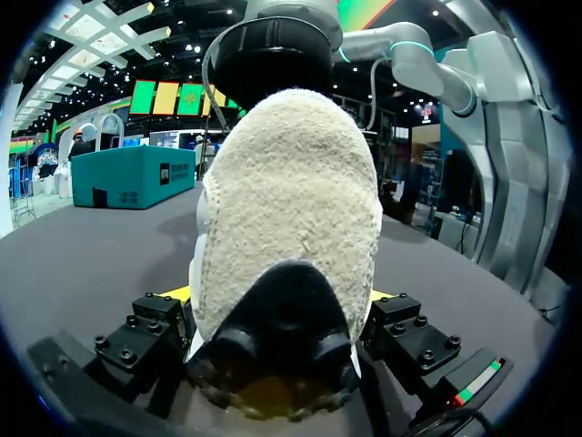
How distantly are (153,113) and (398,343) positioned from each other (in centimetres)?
648.5

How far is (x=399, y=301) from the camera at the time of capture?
6.9 centimetres

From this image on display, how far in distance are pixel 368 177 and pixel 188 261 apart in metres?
0.183

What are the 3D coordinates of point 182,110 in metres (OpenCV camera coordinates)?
(-2.932, -3.063, 4.300)

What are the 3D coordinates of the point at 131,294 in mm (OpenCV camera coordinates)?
(-125, 62, 110)

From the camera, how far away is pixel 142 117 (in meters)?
4.025

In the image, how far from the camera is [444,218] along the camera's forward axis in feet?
2.850

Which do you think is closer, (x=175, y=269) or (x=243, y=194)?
(x=243, y=194)

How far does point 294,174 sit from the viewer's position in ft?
0.197

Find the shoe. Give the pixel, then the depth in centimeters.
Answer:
[291,199], 5.9 centimeters

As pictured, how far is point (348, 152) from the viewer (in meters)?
0.062

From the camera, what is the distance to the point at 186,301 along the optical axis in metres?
0.075

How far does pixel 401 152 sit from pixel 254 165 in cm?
344.5

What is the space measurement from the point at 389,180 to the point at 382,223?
8.822 feet

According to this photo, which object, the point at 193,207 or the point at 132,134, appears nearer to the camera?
the point at 193,207

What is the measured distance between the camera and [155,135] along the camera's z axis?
167.15 inches

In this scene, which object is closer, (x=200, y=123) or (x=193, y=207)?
(x=193, y=207)

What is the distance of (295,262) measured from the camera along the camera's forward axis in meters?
0.053
